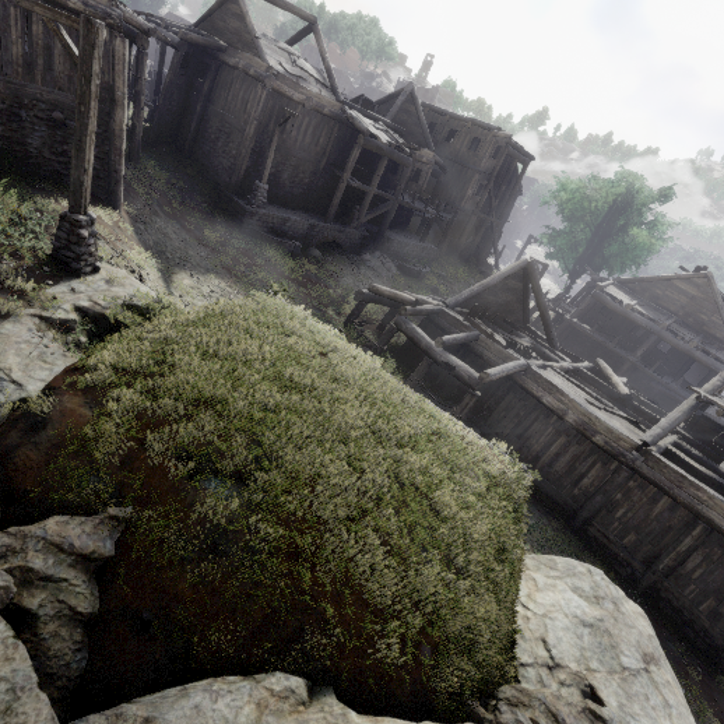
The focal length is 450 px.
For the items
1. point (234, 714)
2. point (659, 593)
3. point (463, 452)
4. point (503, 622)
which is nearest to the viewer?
point (234, 714)

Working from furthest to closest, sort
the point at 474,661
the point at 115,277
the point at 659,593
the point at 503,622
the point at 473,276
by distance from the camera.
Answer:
the point at 473,276, the point at 659,593, the point at 115,277, the point at 503,622, the point at 474,661

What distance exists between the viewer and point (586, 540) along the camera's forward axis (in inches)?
602

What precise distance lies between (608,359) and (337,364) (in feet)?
94.4

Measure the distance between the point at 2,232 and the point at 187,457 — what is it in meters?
7.94

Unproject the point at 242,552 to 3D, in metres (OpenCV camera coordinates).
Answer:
(-1.62, 2.58, 5.87)

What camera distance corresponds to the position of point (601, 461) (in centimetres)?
1533

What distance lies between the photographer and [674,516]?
1392 cm

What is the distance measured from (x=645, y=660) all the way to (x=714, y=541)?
532 centimetres

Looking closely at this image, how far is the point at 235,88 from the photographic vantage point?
2298 cm

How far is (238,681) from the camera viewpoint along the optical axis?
487 cm

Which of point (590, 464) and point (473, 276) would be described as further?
point (473, 276)

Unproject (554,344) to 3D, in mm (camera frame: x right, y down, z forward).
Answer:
(9542, -827, 22944)

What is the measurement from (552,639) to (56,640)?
940 centimetres

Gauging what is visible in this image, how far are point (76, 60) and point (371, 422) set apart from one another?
28.8ft

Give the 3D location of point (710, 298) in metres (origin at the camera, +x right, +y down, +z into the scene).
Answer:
(21.71, -3.91, 29.33)

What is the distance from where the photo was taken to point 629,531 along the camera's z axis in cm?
1462

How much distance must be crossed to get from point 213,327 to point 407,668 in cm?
663

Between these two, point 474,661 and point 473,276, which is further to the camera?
point 473,276

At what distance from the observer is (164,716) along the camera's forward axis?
4292 mm

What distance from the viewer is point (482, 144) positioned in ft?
114

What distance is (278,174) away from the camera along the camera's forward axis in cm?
2486

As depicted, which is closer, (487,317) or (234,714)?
(234,714)
